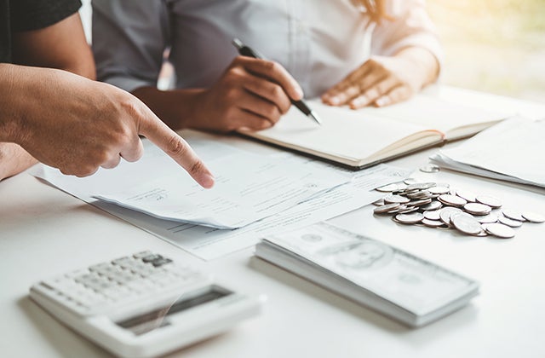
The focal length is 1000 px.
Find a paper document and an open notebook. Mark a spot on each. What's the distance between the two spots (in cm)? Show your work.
Paper document: at (250, 232), depth ≈ 74.3 cm
Open notebook: at (376, 130), depth ≈ 94.1 cm
Gap across the image ≈ 14.3 cm
Depth gap = 94.1 - 74.3 = 19.8 cm
Straight-line distance = sqrt(gap across the image^2 + depth gap^2) = sqrt(14.3^2 + 19.8^2) = 24.4 cm
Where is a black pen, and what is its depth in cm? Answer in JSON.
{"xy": [256, 55], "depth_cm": 102.9}
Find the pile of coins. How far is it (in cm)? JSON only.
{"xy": [450, 209], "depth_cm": 77.5}
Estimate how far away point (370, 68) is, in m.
1.102
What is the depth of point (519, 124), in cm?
97.7
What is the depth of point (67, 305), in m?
0.627
